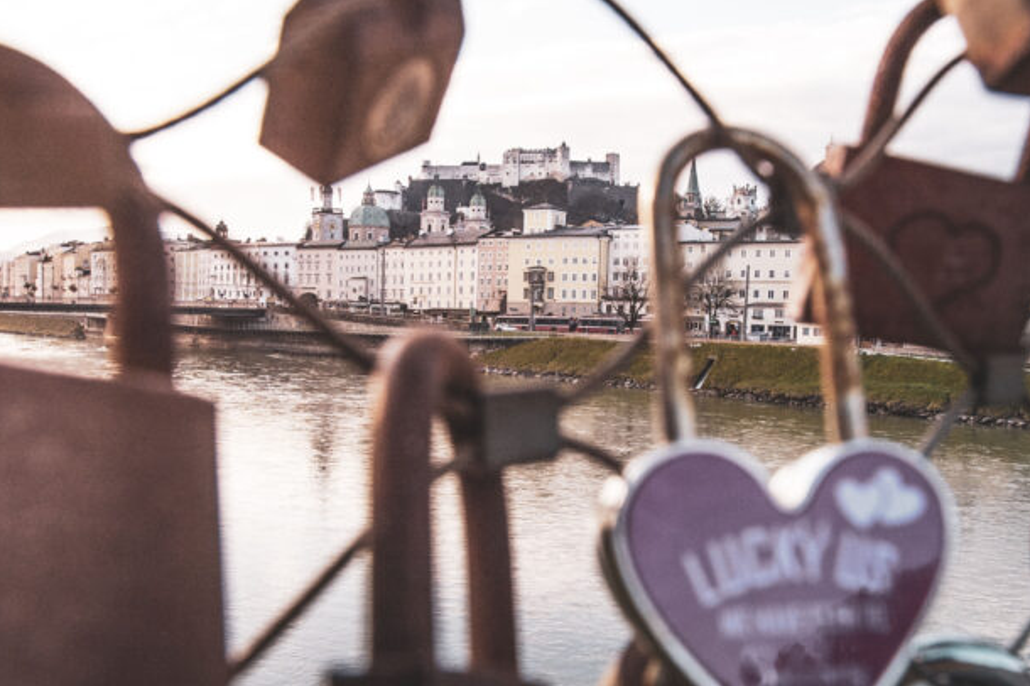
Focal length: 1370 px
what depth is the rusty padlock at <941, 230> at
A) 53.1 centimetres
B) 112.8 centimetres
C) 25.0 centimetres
C

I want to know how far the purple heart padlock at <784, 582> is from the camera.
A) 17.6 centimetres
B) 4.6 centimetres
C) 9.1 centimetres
A

